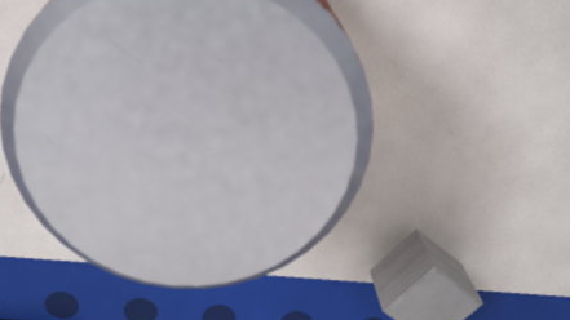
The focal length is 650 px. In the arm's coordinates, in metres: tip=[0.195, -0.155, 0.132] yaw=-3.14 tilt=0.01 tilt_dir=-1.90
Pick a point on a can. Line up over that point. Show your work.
Can: pixel (189, 103)
Where the gripper would land: (268, 163)
Gap right in the image ≈ -0.016 m
Gap up in the image ≈ 0.012 m
Image right, in the arm's axes = (cos(yaw), sin(yaw)) = (cos(-3.14), sin(-3.14)) = (-1.000, -0.002)
Image up, in the arm's axes = (-sin(yaw), cos(yaw)) = (0.002, -1.000)
Move = gap right × image right + gap up × image up = -0.016 × (-1.000, -0.002) + 0.012 × (0.002, -1.000) = (0.016, -0.012) m
Goal = tip + move = (0.195, -0.155) + (0.016, -0.012) = (0.211, -0.167) m
Length of the move = √(0.016² + (-0.012)²) = 0.02000 m
Lined up before the move (within 0.02 m)? 0.02000 ≥ 0.02, so no
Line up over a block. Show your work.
Block: pixel (424, 288)
Where the gripper would land: (268, 163)
Gap right in the image ≈ 0.069 m
Gap up in the image ≈ -0.094 m
Image right, in the arm's axes = (cos(yaw), sin(yaw)) = (cos(-3.14), sin(-3.14)) = (-1.000, -0.002)
Image up, in the arm's axes = (-sin(yaw), cos(yaw)) = (0.002, -1.000)
Move = gap right × image right + gap up × image up = 0.069 × (-1.000, -0.002) + (-0.094) × (0.002, -1.000) = (-0.069, 0.094) m
Goal = tip + move = (0.195, -0.155) + (-0.069, 0.094) = (0.126, -0.061) m
Length of the move = √((-0.069)² + 0.094²) = 0.117 m
Lined up before the move (within 0.02 m)? 0.117 ≥ 0.02, so no
